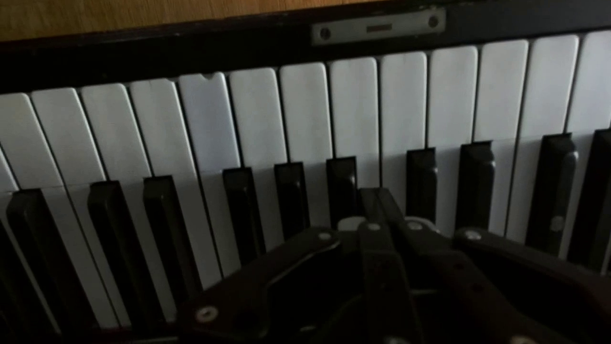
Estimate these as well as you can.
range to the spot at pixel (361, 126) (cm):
17.6
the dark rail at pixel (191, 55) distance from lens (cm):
17.9
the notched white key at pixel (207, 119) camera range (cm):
17.2
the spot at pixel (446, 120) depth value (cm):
17.6
